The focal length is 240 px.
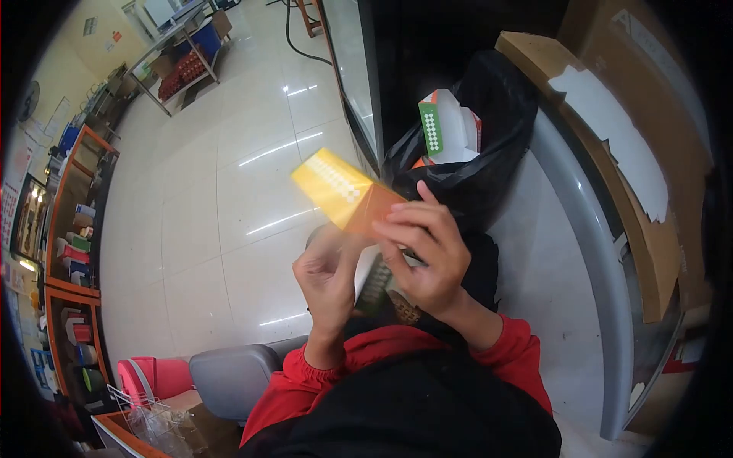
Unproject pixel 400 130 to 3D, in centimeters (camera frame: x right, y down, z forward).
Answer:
(9.9, -24.3, 55.0)

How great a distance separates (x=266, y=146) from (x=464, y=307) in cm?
152.5

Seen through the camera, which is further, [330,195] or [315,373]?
[315,373]

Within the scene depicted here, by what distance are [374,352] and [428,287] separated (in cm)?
29.3

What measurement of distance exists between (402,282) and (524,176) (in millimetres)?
363

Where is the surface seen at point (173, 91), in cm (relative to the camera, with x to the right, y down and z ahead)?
(-179.8, -129.6, 142.1)

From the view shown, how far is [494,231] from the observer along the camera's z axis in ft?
1.86

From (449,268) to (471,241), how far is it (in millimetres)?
481

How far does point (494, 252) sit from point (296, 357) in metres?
0.55

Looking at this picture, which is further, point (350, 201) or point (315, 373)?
point (315, 373)

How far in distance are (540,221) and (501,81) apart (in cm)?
28.2

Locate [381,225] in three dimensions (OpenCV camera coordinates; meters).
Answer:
(0.017, -0.001, 0.195)

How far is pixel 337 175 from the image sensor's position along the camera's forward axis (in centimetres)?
21.0

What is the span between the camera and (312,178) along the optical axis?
21.8 centimetres

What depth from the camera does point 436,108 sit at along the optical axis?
0.38 meters

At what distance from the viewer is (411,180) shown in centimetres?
41.2

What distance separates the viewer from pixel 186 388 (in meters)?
0.74

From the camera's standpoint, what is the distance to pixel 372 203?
202mm

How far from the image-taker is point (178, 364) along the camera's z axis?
75.5cm

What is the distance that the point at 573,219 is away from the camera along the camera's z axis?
0.28 metres
